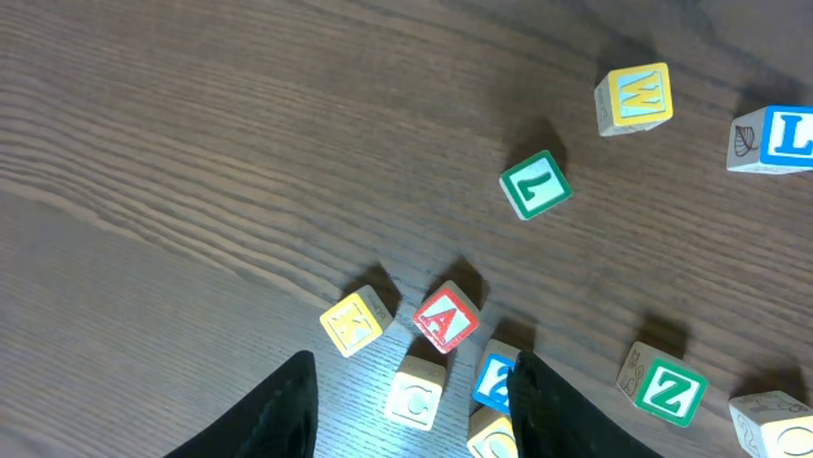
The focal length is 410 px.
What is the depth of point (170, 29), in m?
0.300
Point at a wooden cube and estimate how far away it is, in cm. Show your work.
Pixel: (413, 401)
Edges: (405, 423), (426, 362)
Span in the image = √((426 − 405)² + (423 − 362)²) = 65 px
Physical span ≈ 3.8 cm
Depth = focal length × physical span ÷ span in the image = 410 × 3.8 ÷ 65 = 24.0 cm
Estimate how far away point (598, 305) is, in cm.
25.4
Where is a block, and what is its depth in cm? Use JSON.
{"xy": [633, 90], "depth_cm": 21.9}
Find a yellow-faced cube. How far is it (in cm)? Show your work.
Pixel: (357, 319)
Edges: (330, 338), (382, 303)
Span in the image = √((382 − 330)² + (338 − 303)²) = 63 px
Physical span ≈ 3.8 cm
Depth = focal length × physical span ÷ span in the image = 410 × 3.8 ÷ 63 = 24.7 cm
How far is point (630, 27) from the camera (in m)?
0.246
